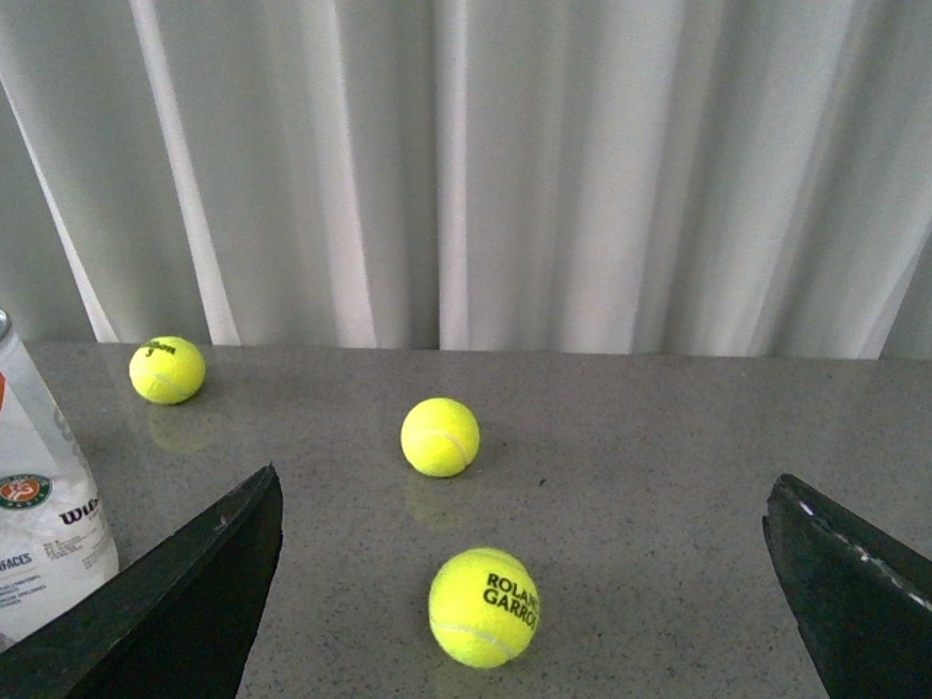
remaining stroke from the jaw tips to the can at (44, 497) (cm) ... 16.8
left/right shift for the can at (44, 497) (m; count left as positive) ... +0.250
